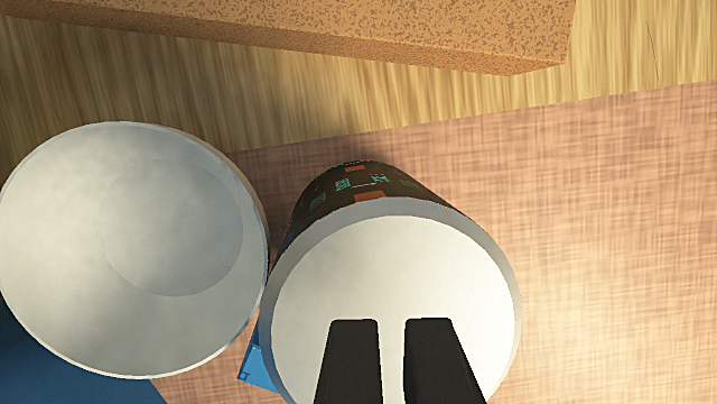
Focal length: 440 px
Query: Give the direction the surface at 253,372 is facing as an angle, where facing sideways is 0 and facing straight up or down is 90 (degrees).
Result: Roughly 90°
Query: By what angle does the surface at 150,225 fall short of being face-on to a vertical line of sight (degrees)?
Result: Roughly 0°
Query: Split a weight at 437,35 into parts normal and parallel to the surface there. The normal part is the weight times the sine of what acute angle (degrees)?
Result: Roughly 90°
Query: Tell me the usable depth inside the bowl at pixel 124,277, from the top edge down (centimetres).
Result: Roughly 4.3 cm
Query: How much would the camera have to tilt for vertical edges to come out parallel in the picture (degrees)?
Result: Roughly 78°
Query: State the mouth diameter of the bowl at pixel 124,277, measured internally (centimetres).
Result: Roughly 10.1 cm
